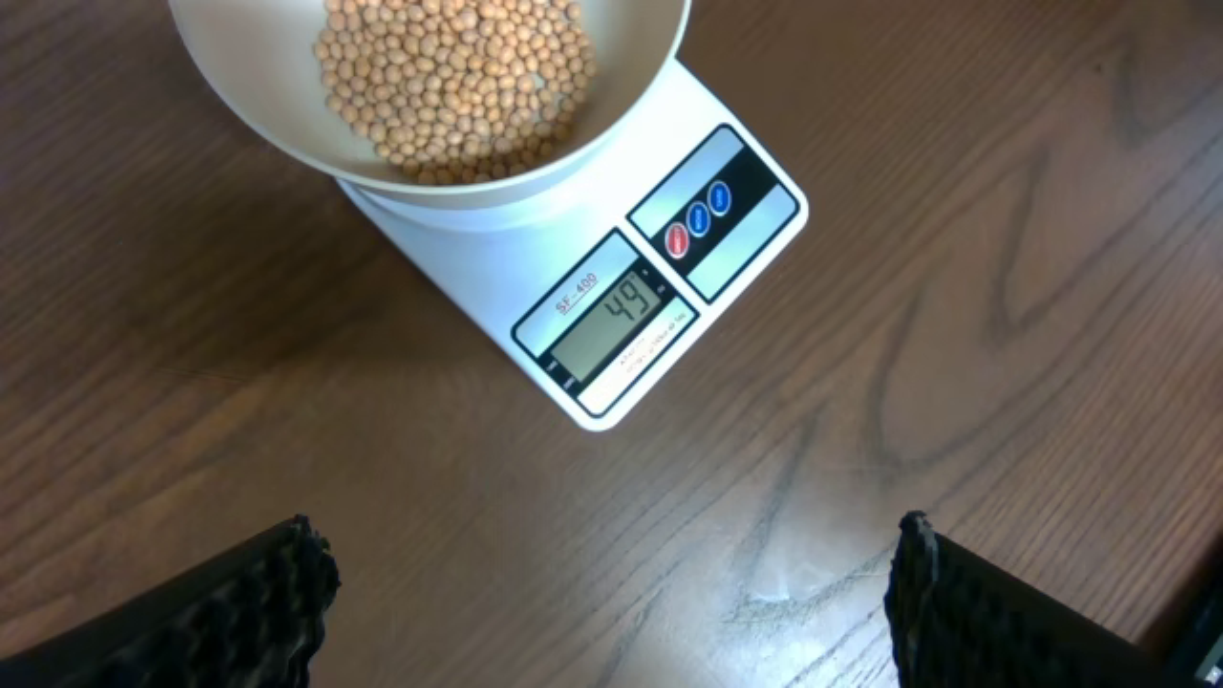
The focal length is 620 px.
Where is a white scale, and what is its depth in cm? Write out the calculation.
Position in the image: (622, 258)
Edge pixels: (468, 313), (698, 83)
Apparent span = √((698 - 468)² + (313 - 83)²) = 325 px
True span ≈ 14.9 cm
Depth = focal length × true span / apparent span = 620 × 14.9 / 325 = 28.4 cm
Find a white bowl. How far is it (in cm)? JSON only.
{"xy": [249, 37], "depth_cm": 21.8}
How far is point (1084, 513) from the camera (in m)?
0.306
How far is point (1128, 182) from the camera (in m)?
0.333
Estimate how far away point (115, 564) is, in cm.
25.7
